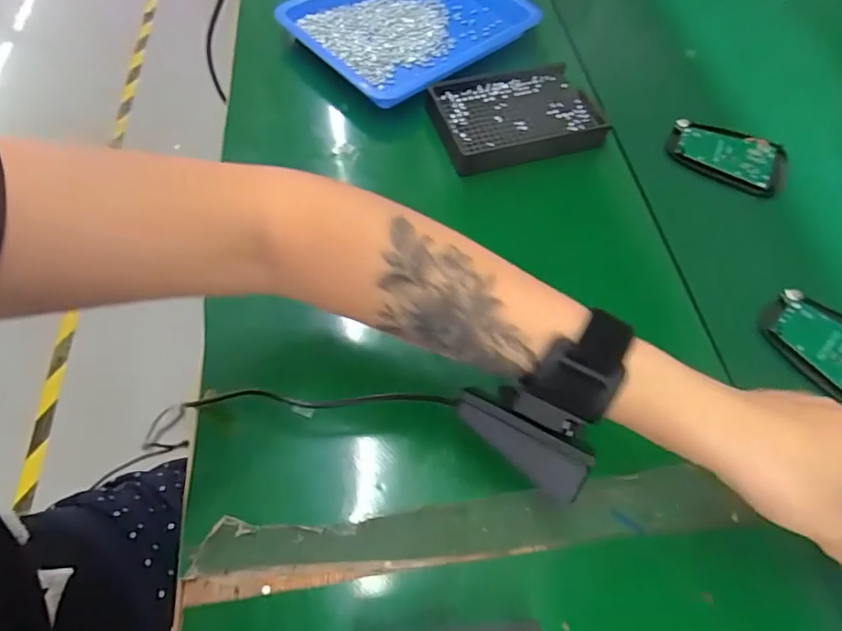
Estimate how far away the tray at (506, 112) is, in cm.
44.9
